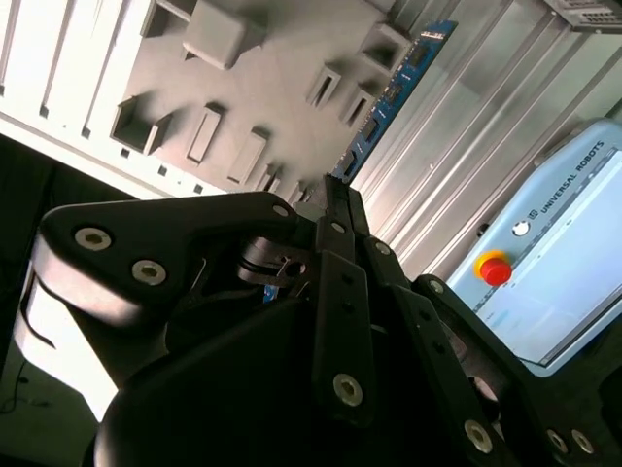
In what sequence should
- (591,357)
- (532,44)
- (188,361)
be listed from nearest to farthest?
(188,361) → (532,44) → (591,357)

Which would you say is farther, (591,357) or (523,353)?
(591,357)

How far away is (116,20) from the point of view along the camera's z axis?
32.6 cm

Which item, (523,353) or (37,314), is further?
(523,353)

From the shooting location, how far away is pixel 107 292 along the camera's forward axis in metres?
0.068

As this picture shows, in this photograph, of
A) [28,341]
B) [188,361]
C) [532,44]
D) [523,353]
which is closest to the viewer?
[188,361]

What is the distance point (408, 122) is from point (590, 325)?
14.13 inches

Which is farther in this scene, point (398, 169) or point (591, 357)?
point (591, 357)

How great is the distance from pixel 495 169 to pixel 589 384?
6.085ft

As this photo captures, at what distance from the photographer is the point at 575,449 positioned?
83 millimetres

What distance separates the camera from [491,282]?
15.55 inches

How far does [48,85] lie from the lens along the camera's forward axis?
35.1cm

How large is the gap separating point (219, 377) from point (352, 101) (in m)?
0.318

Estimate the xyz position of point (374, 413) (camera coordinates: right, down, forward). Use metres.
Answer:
(0.011, 0.032, 0.067)

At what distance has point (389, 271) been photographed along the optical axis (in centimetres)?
12.1

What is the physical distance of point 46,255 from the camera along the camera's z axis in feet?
0.229

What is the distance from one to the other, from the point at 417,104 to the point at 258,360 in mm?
346

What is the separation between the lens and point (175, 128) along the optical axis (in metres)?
0.366

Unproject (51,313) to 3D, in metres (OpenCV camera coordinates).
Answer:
(-0.052, 0.017, 0.076)

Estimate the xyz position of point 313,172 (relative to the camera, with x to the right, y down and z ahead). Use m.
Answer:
(0.004, -0.058, 0.391)

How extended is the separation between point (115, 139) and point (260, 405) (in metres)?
0.333

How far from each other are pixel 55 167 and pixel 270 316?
1.352 m

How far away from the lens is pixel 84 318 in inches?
2.85
